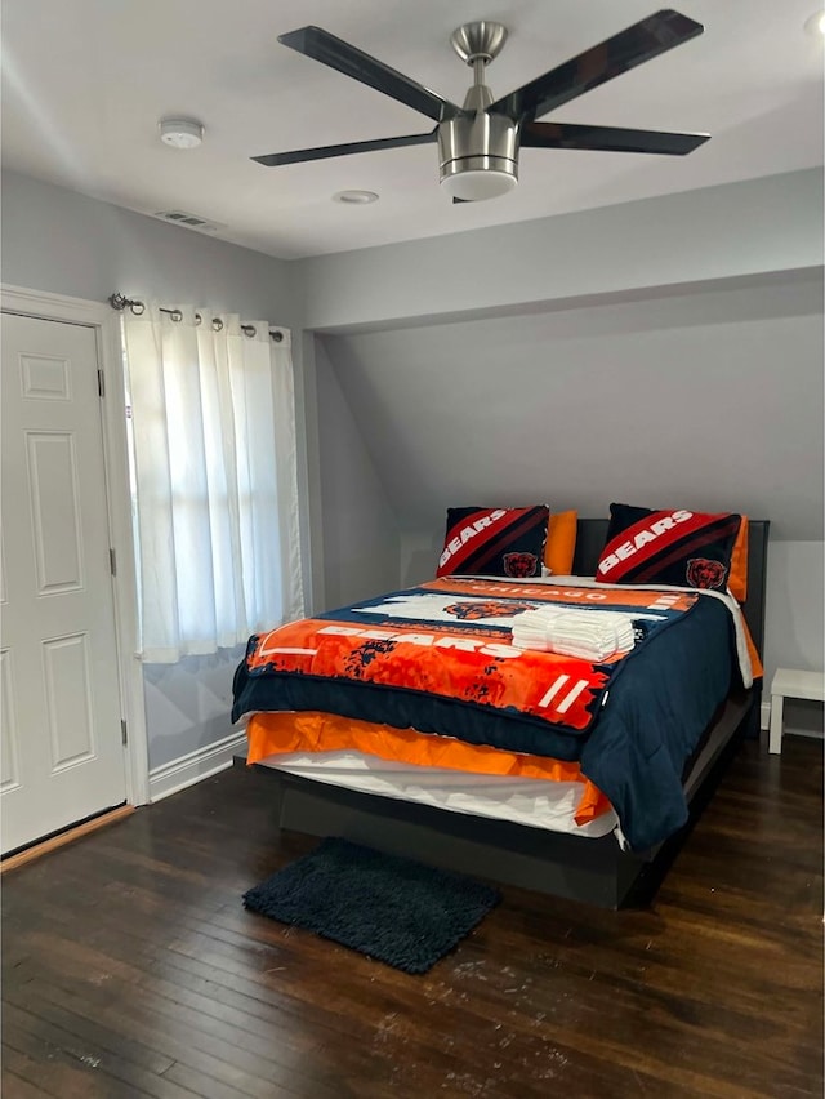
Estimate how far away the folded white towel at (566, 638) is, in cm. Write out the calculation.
Endpoints: (511, 628), (634, 640)
Real span ≈ 40.2 cm
Span in the image = √((634 − 511)² + (640 − 628)²) = 124 px
Focal length ≈ 800 px
Distance = focal length × real span / span in the image = 800 × 40.2 / 124 = 259.4 cm
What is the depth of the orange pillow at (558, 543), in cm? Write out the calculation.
Endpoints: (565, 511), (557, 576)
Real span ≈ 35.4 cm
Span in the image = √((565 − 557)² + (576 − 511)²) = 65 px
Distance = focal length × real span / span in the image = 800 × 35.4 / 65 = 435.7 cm
